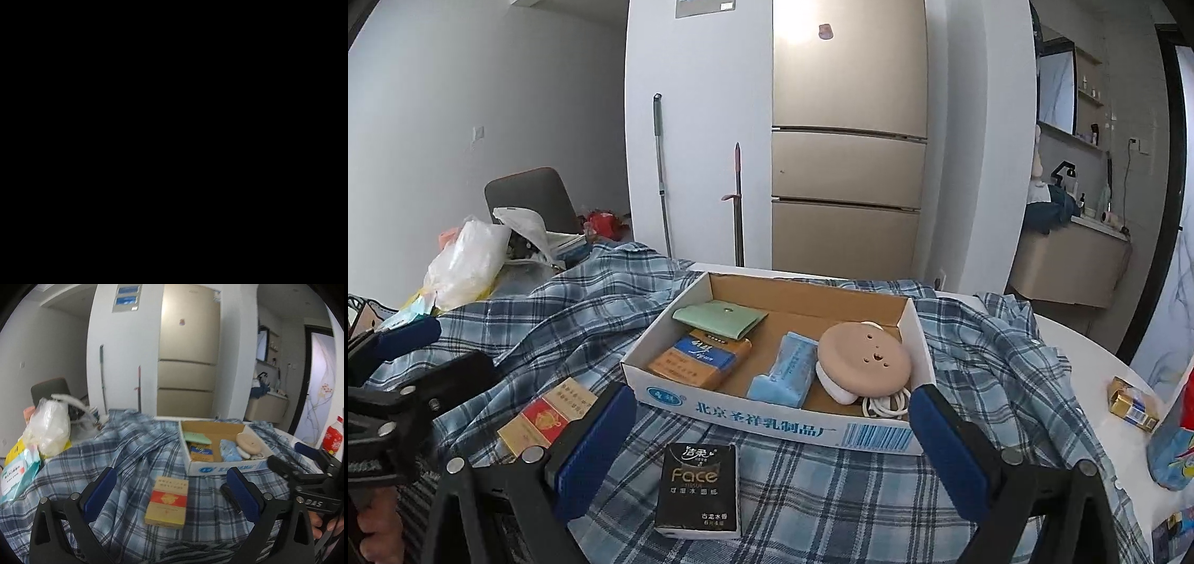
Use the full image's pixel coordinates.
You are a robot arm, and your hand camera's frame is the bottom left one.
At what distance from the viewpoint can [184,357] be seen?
97.4 cm

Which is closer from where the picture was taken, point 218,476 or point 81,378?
point 218,476

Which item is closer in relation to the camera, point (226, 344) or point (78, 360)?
point (226, 344)

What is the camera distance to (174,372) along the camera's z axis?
102.9 centimetres

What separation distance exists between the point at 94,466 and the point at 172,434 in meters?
0.23

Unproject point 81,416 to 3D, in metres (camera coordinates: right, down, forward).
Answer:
(-0.275, -0.038, 0.332)

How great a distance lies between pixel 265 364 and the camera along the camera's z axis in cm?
146.8

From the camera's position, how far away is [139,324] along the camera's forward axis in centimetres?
115.2

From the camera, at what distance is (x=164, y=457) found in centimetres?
29.4

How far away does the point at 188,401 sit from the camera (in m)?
1.17

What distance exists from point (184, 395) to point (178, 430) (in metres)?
0.79

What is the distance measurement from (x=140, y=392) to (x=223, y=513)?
125.9 cm

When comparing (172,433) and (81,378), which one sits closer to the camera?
(172,433)

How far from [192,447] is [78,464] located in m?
0.25

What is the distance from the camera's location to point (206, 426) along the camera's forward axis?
402 millimetres

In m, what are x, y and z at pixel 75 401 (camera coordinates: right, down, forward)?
(-0.295, -0.086, 0.321)

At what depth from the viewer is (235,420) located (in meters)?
0.54

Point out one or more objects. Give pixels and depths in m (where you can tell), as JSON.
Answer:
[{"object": "yellow-and-red packet", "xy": [167, 501], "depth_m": 0.177}, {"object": "black tissue pack", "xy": [230, 496]}]
